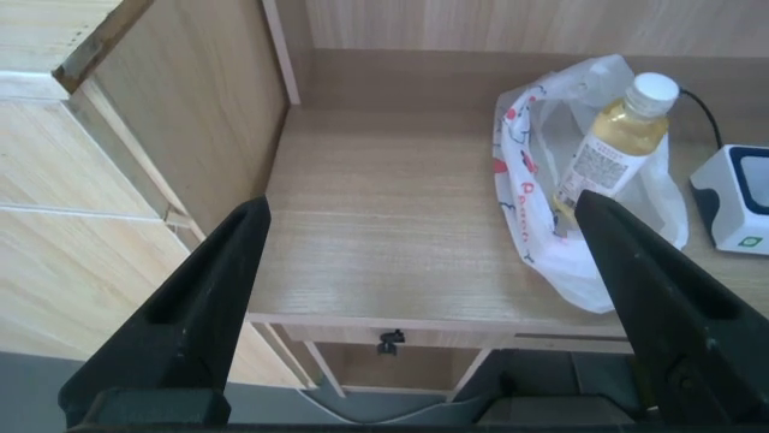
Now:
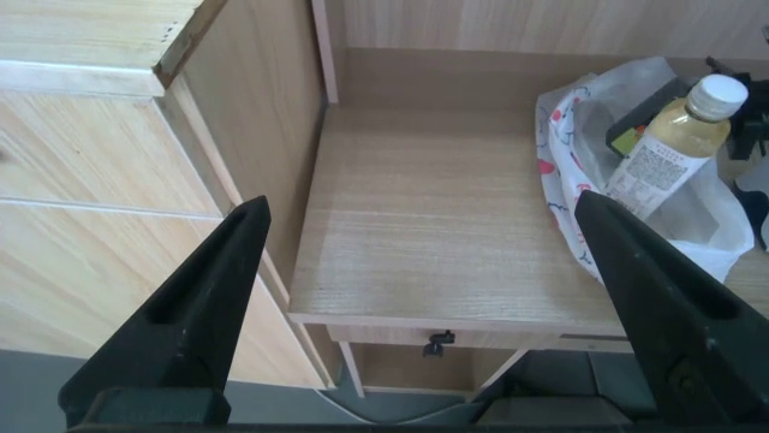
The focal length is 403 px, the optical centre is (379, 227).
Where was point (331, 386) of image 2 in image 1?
[311, 386]
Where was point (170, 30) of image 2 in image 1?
[78, 34]
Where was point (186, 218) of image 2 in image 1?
[125, 219]
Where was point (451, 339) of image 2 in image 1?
[400, 338]
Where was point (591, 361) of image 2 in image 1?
[573, 361]
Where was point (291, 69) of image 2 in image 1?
[241, 71]
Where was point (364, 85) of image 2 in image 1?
[328, 87]
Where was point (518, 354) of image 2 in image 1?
[483, 353]
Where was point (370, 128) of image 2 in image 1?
[331, 128]
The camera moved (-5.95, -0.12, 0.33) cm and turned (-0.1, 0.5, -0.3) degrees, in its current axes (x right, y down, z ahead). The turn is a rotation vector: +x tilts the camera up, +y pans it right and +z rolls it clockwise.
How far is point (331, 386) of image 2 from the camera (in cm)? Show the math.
In image 1: (311, 386)
Lens distortion: small
Without the rotation = (311, 386) rotated by (0.1, -0.5, 0.3) degrees = (307, 385)
Disparity in x = 307 - 331 = -24 px
Pixels from centre = 307 - 379 = -72 px
Depth = (focal length * move right - pixels from centre * move ahead) / disparity = (403 * (-5.95) - (-72) * 0.33) / (-24) = (-2397.85 - (-23.76)) / (-24) = -2374.09 / (-24) = 98.9 cm
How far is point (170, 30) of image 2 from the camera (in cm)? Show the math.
In image 1: (78, 34)
Lens distortion: small
Without the rotation = (78, 34) rotated by (0.1, -0.5, 0.3) degrees = (73, 30)
Disparity in x = 73 - 170 = -97 px
Pixels from centre = 73 - 379 = -306 px
Depth = (focal length * move right - pixels from centre * move ahead) / disparity = (403 * (-5.95) - (-306) * 0.33) / (-97) = (-2397.85 - (-100.98)) / (-97) = -2296.87 / (-97) = 23.7 cm
